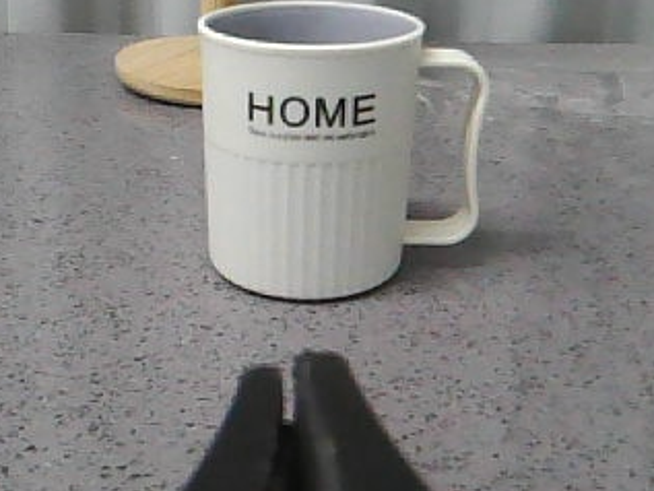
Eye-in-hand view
<question>Would you say the spot at (634, 298) lies more than 580 mm from where the camera is? Return a boolean.</question>
<answer>False</answer>
<question>What's the spatial distance between the spot at (405, 366) and the spot at (112, 194)? In mm, please. Reply in plain English.</question>
<answer>Around 187 mm, point to point.</answer>
<question>Which of the spot at (401, 29) and the spot at (128, 372) is the camera farther from? Reply in plain English.</question>
<answer>The spot at (401, 29) is further.</answer>
<question>quick check: the spot at (405, 366) or the spot at (112, 194) closer to cam? Reply in plain English.</question>
<answer>The nearer one is the spot at (405, 366).</answer>
<question>For this image, determine the depth of the spot at (306, 345). In mm, please. Reply in plain English.</question>
<answer>Maybe 353 mm.</answer>
<question>Not the pixel distance, the real one: how far is the spot at (401, 29) from the spot at (634, 298)? In mm, please. Reply in plain English.</question>
<answer>Roughly 135 mm in a straight line.</answer>
